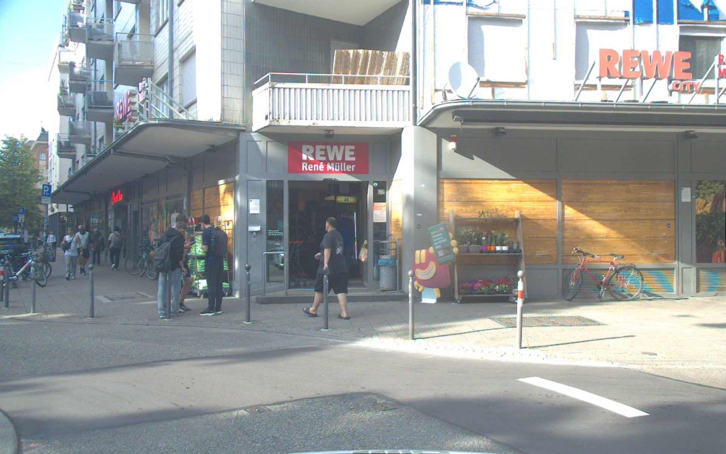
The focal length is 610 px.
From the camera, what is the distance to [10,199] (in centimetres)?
7164

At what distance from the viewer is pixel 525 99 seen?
43.1 ft

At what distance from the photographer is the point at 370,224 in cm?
1377

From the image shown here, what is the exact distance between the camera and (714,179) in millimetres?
13479

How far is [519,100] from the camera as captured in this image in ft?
36.0

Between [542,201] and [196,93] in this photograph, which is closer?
[542,201]

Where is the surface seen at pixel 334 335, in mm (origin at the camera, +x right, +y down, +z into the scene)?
(-514, 1600, 9161)

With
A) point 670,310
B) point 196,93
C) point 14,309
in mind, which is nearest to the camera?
point 670,310

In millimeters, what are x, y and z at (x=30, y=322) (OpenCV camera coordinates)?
(-6070, 1697, 10938)

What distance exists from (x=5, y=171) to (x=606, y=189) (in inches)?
3031

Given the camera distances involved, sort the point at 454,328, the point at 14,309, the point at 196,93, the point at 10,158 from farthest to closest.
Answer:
the point at 10,158 > the point at 196,93 > the point at 14,309 > the point at 454,328

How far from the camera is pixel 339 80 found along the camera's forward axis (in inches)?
511

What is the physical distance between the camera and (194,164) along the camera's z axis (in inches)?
651

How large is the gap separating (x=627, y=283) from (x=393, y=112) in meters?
5.91

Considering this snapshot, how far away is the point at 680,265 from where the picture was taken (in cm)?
1336

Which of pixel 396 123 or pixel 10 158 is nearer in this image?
pixel 396 123

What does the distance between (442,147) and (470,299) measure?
3.09m

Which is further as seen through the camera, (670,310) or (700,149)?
(700,149)

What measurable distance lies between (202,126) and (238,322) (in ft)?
14.9

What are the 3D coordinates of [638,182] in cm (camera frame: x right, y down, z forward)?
(587, -84, 1331)

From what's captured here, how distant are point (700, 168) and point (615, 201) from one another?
207 cm

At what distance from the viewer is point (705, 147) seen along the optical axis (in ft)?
44.2

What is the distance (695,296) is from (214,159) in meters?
11.4
